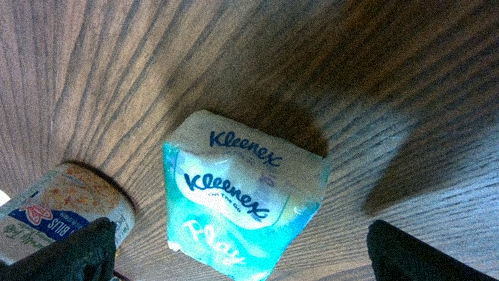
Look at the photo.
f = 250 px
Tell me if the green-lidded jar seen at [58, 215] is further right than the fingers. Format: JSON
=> {"value": false}
